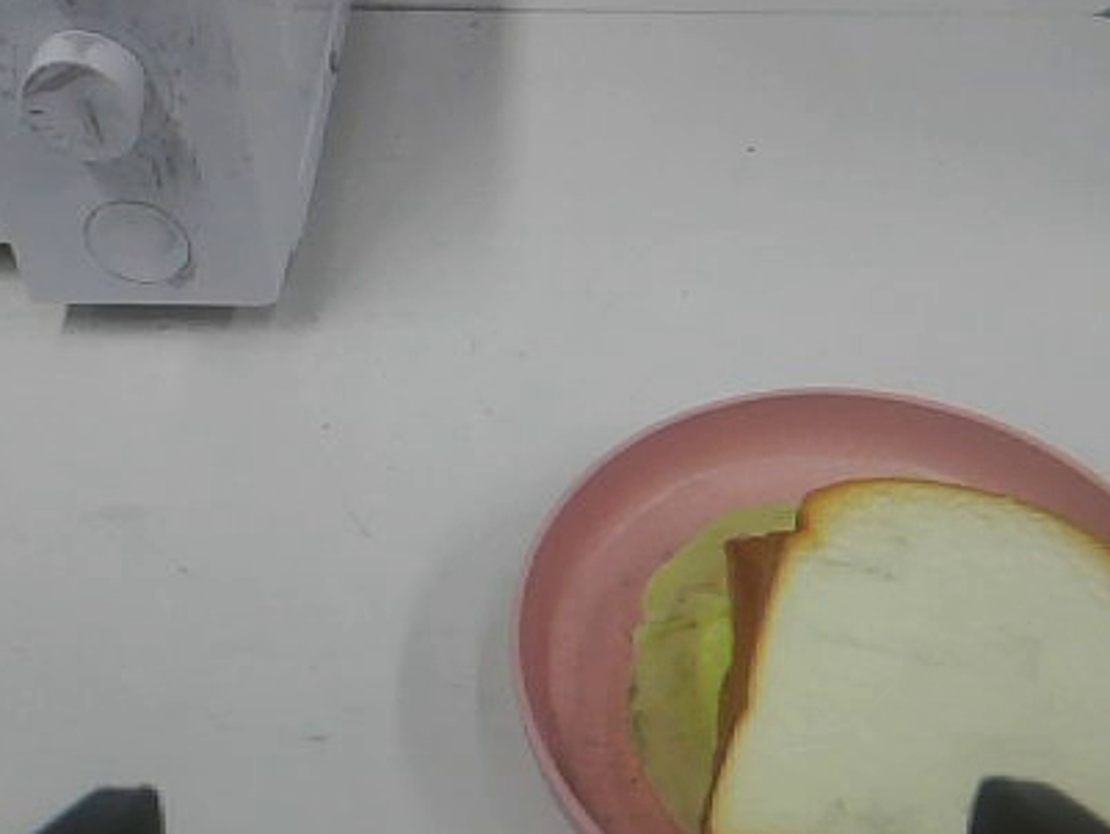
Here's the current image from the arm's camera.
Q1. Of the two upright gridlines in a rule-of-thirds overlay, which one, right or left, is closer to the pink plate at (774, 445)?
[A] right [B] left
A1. A

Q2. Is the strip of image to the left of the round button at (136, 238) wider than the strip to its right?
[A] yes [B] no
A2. B

